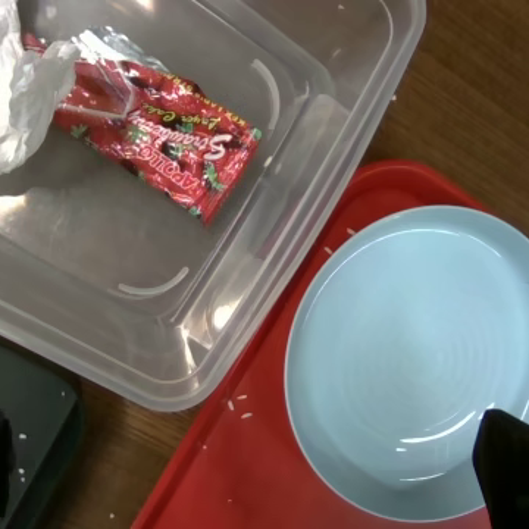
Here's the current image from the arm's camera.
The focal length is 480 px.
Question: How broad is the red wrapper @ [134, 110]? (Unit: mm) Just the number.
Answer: 52

